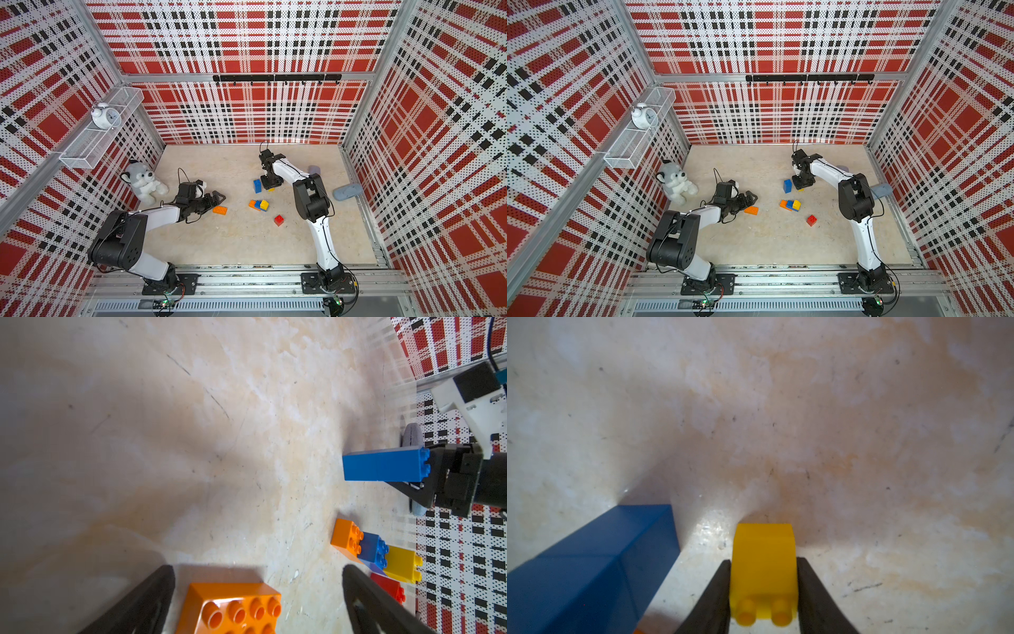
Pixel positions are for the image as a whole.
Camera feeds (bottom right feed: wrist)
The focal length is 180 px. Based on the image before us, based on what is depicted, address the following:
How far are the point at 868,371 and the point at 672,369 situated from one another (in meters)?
0.092

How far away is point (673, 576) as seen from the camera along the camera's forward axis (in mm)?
116

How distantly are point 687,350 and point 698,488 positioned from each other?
0.063m

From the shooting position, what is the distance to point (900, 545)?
0.109 metres

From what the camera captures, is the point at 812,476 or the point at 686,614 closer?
the point at 812,476

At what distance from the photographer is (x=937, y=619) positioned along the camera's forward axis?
12.4 cm

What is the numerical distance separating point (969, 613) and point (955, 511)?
3.15 inches

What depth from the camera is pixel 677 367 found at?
83 mm

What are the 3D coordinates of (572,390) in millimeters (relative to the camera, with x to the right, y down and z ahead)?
(-93, -37, 87)

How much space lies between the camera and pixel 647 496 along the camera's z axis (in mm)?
101

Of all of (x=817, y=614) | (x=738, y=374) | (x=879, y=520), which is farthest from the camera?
(x=879, y=520)

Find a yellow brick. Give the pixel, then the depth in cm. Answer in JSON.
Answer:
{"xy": [763, 541], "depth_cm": 8.7}

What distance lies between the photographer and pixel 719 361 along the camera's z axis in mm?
83

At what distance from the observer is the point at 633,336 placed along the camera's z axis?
80mm

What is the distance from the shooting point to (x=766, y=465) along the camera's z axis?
0.096 meters

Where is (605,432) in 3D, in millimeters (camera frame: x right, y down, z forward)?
(-81, -20, 92)

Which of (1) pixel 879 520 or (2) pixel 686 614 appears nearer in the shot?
(1) pixel 879 520

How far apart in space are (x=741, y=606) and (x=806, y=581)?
0.030m
